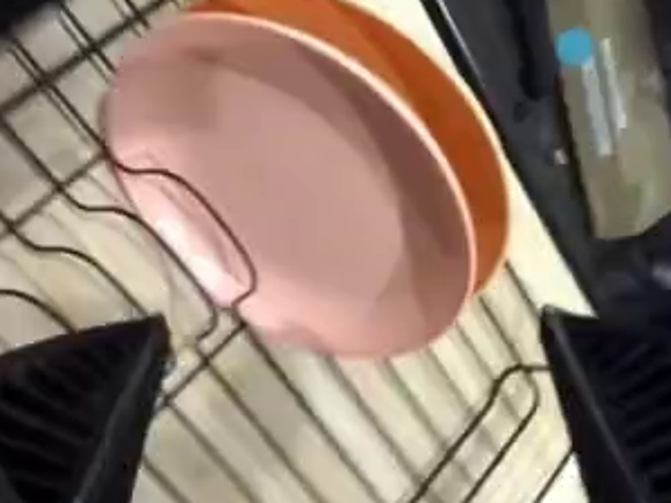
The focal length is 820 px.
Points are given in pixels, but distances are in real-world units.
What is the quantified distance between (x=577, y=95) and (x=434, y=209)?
69.65 inches

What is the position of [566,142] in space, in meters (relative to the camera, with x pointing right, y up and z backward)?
(0.559, 0.263, -1.982)

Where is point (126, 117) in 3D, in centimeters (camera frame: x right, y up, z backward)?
(-9.2, 5.9, -36.6)

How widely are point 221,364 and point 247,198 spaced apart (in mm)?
101

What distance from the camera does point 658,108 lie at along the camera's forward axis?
6.703 feet

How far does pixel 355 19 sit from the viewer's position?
0.303m

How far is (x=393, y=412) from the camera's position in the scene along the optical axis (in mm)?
494

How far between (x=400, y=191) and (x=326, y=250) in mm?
59

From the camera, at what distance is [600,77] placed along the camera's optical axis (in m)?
1.915

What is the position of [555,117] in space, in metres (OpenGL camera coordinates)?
(0.524, 0.318, -1.955)

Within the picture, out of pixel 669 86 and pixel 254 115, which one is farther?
pixel 669 86

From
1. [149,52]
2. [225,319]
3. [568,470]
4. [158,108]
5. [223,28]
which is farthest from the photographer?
[568,470]

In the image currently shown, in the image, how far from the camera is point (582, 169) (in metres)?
2.040

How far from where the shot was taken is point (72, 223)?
15.21 inches

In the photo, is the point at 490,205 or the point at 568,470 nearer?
the point at 490,205

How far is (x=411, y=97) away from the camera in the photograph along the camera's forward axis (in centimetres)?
31.4

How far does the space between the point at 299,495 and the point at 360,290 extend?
14.7 cm

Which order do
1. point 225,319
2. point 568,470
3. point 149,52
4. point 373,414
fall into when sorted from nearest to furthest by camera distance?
point 149,52 < point 225,319 < point 373,414 < point 568,470

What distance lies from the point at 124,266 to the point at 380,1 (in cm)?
22.1

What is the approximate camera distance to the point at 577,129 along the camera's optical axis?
2.007 m

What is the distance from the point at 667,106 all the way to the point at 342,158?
2060mm

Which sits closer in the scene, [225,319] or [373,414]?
[225,319]

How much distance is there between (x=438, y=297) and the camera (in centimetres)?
34.0
